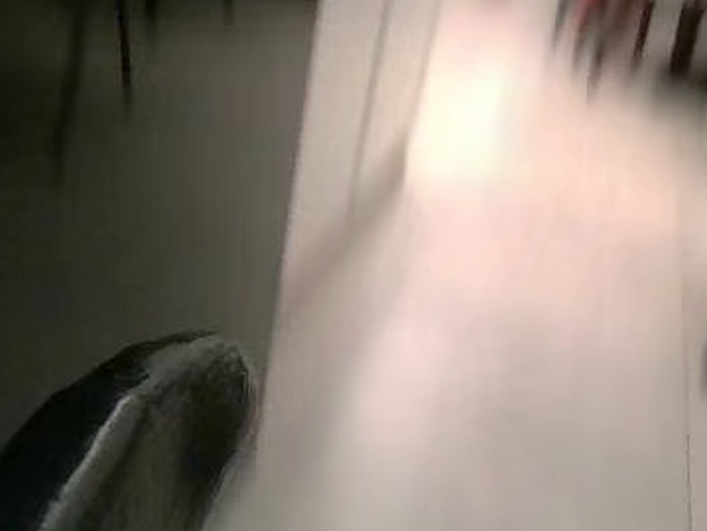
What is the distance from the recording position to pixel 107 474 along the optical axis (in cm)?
6.9

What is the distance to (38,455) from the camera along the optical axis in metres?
0.070

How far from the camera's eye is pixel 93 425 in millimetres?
73

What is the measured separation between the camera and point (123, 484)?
7.0 centimetres
